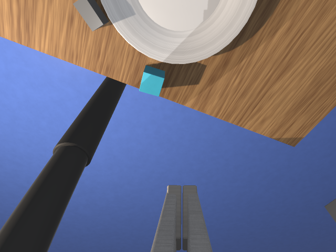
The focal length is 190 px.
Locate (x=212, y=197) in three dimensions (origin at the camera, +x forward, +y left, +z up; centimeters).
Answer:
(199.0, -46.9, -75.4)

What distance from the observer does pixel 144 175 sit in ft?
5.875

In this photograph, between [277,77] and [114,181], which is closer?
[277,77]

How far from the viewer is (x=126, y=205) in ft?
6.778

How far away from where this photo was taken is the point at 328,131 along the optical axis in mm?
1487

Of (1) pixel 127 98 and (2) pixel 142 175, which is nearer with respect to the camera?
(1) pixel 127 98

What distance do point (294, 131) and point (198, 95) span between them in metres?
0.270

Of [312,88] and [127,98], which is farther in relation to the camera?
[127,98]

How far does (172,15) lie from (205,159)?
146.4 cm

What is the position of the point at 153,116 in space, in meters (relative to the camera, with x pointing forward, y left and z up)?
(1.422, 0.103, 0.067)

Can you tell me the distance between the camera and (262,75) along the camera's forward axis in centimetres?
38.7

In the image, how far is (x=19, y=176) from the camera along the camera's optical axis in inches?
70.72

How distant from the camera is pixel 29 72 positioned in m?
1.245

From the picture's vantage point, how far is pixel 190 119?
56.27 inches

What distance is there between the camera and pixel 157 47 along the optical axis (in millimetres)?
345

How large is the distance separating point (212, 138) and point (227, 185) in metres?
0.638

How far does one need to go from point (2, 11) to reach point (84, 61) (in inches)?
5.45
